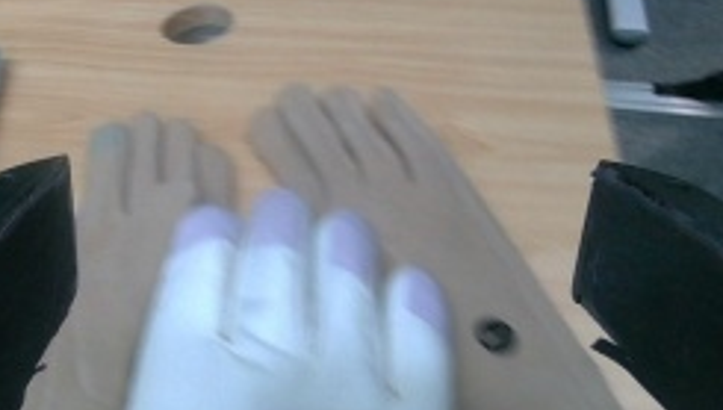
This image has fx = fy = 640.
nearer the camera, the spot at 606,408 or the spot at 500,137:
the spot at 606,408
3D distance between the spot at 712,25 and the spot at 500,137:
1.327 m
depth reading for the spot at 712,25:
1.444 m
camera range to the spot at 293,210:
0.263 m
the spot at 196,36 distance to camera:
0.408 m
